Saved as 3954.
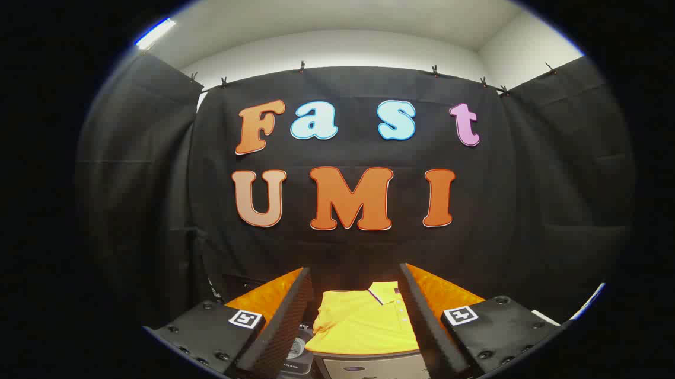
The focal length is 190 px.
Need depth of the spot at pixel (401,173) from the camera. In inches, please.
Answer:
32.9
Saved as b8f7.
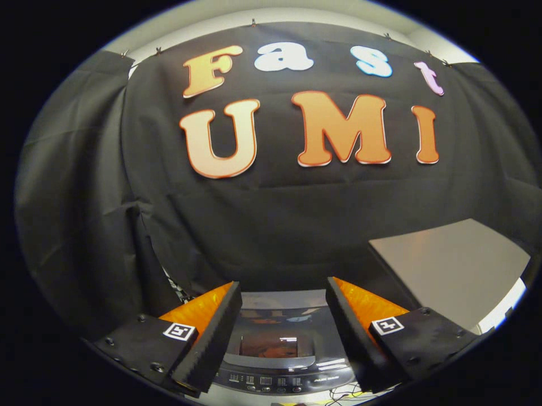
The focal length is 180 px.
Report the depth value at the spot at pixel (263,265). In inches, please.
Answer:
30.7
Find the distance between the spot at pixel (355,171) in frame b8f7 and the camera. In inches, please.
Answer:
23.7
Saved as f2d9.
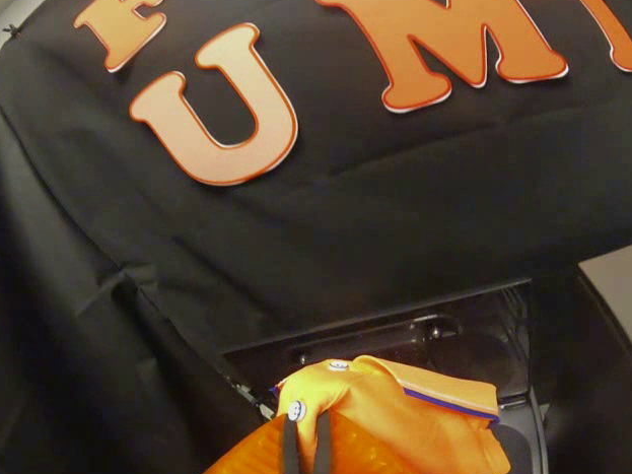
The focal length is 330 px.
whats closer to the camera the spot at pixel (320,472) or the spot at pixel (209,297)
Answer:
spot at pixel (320,472)
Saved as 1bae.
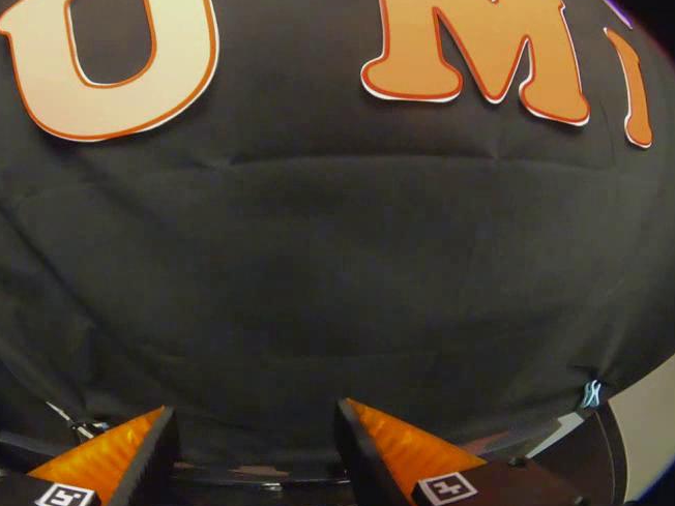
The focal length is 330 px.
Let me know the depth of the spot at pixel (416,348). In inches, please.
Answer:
22.5
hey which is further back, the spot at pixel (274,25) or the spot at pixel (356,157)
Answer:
spot at pixel (356,157)
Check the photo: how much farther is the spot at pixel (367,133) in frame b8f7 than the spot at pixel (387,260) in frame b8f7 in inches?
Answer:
10.5
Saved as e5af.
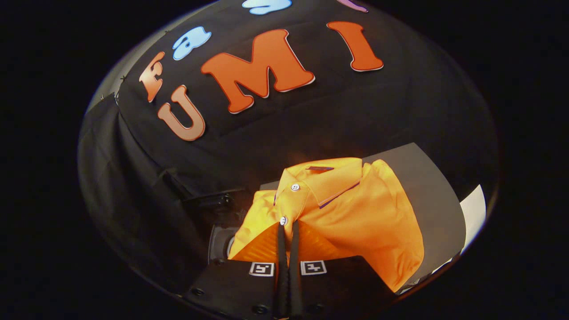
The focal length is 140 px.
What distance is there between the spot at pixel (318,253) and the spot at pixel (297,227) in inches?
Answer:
1.6
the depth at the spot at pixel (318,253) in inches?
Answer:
3.0
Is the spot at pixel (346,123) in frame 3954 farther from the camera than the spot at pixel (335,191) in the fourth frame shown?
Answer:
yes
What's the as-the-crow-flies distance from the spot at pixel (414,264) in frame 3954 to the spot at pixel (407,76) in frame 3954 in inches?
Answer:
46.4
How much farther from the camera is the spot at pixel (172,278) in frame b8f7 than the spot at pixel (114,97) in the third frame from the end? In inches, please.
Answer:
6.6
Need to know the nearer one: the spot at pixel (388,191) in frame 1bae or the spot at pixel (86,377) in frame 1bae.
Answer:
spot at pixel (388,191) in frame 1bae
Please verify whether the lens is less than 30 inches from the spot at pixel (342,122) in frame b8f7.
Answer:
yes
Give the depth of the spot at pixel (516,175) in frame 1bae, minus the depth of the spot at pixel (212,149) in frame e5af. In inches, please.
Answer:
-11.0
